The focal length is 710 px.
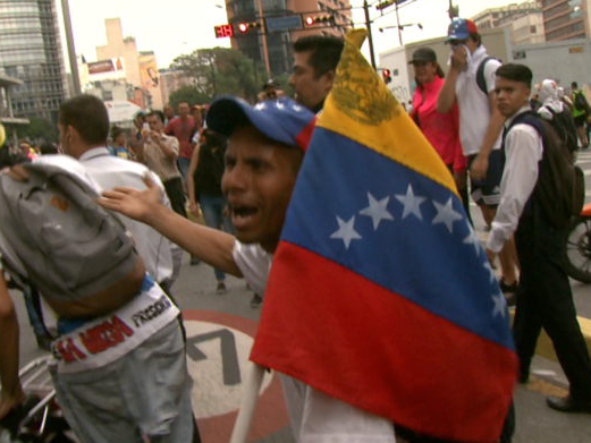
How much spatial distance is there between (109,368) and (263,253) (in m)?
1.00

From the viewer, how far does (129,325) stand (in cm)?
249

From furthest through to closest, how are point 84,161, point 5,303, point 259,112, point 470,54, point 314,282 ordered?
point 470,54
point 84,161
point 5,303
point 259,112
point 314,282

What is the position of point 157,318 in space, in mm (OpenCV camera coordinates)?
(-496, 350, 2578)

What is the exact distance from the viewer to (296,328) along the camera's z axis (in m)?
1.17

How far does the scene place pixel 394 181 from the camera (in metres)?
1.27

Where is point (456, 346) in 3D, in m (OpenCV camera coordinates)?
(0.29, 0.22, 1.26)

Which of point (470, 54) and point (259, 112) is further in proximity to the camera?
point (470, 54)

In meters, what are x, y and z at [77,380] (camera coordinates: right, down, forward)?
(-0.75, 0.55, 2.49)

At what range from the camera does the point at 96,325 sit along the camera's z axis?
96.2 inches

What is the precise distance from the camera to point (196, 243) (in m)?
1.92

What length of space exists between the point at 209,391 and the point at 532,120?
2.70 meters

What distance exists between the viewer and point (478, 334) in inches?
51.2

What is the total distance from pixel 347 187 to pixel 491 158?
432 centimetres

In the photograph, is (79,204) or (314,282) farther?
(79,204)

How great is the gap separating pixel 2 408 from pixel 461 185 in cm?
416

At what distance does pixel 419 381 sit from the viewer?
1.23 m

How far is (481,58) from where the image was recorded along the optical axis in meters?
5.24

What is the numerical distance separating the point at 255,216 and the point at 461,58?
13.1ft

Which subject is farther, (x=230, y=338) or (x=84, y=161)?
(x=230, y=338)

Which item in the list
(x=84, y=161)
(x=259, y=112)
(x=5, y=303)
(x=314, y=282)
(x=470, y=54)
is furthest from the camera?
(x=470, y=54)

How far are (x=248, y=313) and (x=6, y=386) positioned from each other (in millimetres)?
4209

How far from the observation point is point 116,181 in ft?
10.8
